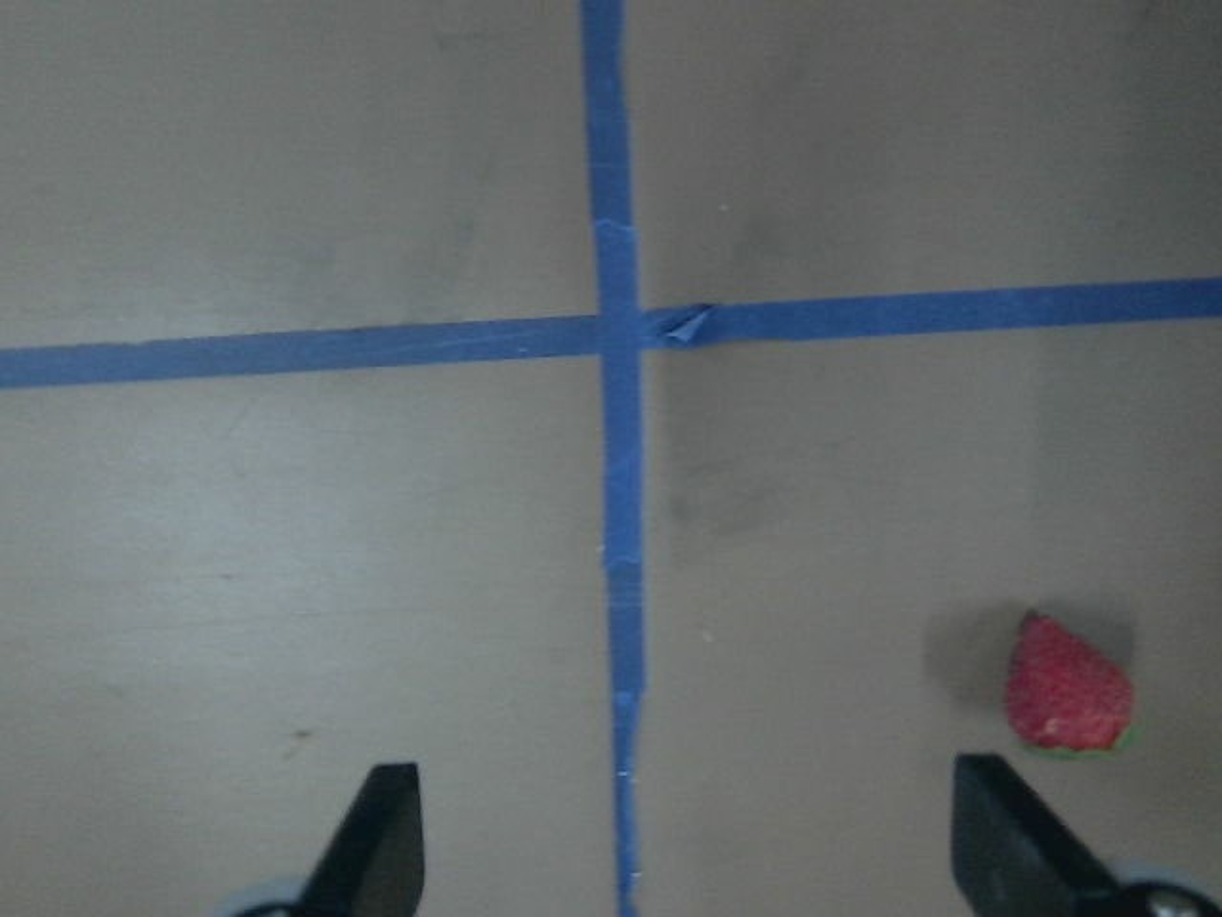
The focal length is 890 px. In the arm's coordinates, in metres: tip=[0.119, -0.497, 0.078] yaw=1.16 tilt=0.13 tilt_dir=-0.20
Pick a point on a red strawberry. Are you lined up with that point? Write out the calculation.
Red strawberry: at (1066, 692)
Where the gripper would land: (652, 605)
Gap right in the image ≈ 0.104 m
Gap up in the image ≈ -0.018 m
Image right, in the arm's axes = (cos(yaw), sin(yaw)) = (cos(1.16), sin(1.16)) = (0.399, 0.917)
Image up, in the arm's axes = (-sin(yaw), cos(yaw)) = (-0.917, 0.399)
Move = gap right · image right + gap up · image up = 0.104 · (0.399, 0.917) + (-0.018) · (-0.917, 0.399) = (0.058, 0.088) m
New position = tip + move = (0.119, -0.497) + (0.058, 0.088) = (0.177, -0.409) m
Length of the move = √(0.058² + 0.088²) = 0.105 m
Lined up (within 0.02 m)? 0.105 ≥ 0.02, so no
